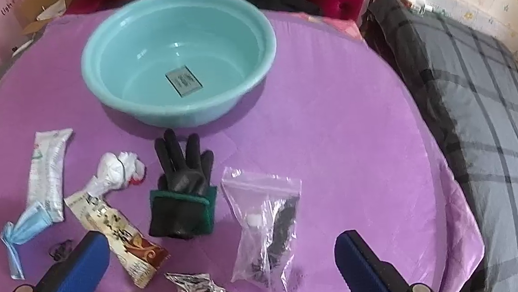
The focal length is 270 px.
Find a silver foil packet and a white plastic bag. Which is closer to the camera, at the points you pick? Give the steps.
Silver foil packet: pixel (198, 289), depth ≈ 26.7 cm
White plastic bag: pixel (263, 201), depth ≈ 31.0 cm
Depths: 26.7 < 31.0
Closer to the camera: silver foil packet
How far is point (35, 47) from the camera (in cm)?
47.3
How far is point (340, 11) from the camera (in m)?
0.997
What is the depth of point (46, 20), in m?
0.921
